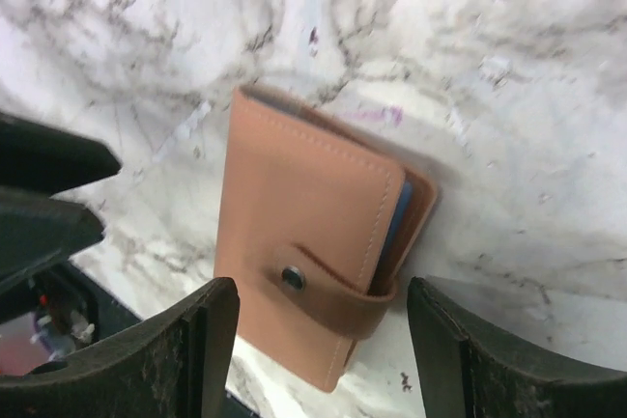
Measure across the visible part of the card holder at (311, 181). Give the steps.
True size ≈ 7.4 cm
Edge pixels: (221, 201), (396, 287)
Apparent size = √((396 − 221)² + (287 − 201)²) = 195 px
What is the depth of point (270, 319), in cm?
17.3
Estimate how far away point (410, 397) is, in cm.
17.3
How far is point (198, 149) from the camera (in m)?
0.194
